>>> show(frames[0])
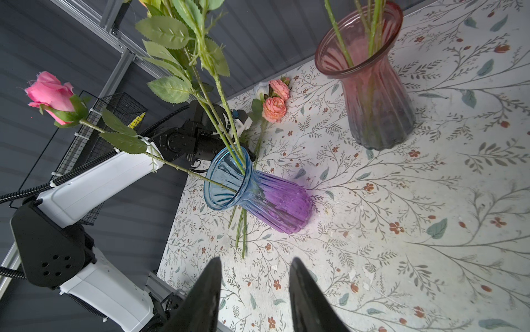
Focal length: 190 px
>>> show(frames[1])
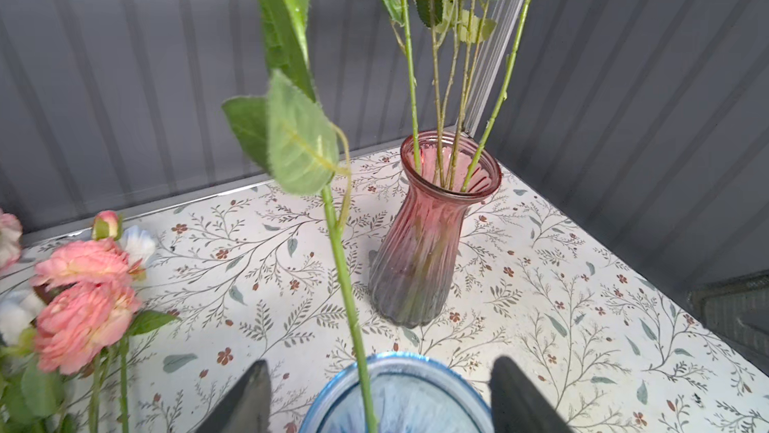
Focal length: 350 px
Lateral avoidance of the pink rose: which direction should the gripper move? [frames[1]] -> Right
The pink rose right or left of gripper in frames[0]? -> Left
